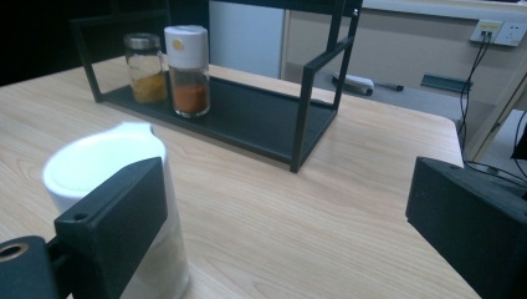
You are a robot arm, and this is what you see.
[INFO] width of the spice jar seen at [185, 37]: 6 cm
[INFO] real length of the spice jar seen at [185, 37]: 15 cm
